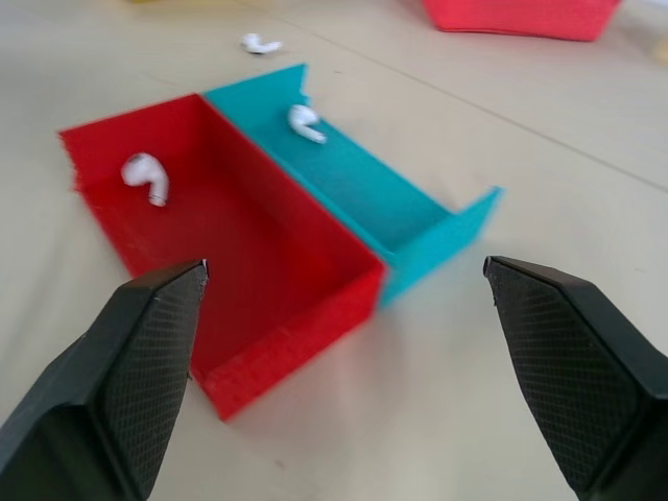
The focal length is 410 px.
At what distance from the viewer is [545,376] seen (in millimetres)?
77

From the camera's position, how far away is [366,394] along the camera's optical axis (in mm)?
162

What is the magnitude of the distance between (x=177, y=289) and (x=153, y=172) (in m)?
0.165

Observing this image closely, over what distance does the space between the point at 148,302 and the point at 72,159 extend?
183 millimetres

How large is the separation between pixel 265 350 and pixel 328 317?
2.8cm

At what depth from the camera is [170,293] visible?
7.8cm

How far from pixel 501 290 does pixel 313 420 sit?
93 millimetres

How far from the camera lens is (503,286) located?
0.095 metres

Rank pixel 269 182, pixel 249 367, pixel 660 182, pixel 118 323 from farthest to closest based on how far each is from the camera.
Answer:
pixel 660 182
pixel 269 182
pixel 249 367
pixel 118 323

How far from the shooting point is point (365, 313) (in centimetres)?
17.6

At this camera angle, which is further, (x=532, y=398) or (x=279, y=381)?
(x=279, y=381)

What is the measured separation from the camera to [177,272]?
87 mm

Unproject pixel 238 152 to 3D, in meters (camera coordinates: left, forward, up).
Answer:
(0.048, 0.222, 0.052)

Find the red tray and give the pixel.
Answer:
[261, 282]

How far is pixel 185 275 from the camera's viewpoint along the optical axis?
0.289 feet

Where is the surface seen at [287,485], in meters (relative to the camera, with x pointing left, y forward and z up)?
(0.014, 0.139, -0.081)

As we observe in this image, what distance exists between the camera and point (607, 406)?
0.062 metres

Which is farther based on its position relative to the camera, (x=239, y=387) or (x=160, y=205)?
(x=160, y=205)
